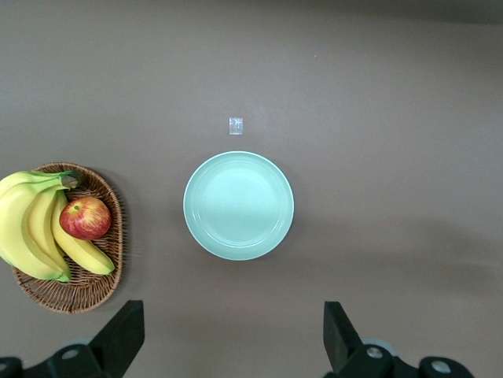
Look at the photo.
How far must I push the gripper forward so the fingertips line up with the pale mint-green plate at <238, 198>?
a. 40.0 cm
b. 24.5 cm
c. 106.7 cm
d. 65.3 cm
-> a.
